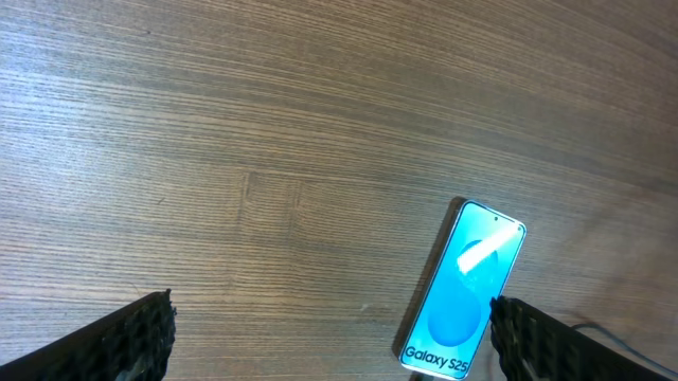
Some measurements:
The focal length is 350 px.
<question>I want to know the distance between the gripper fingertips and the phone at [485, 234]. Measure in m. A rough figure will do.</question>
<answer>The gap is 0.23 meters.</answer>
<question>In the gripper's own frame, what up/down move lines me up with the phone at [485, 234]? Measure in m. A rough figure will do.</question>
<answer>It's 0.09 meters down in the gripper's frame.</answer>
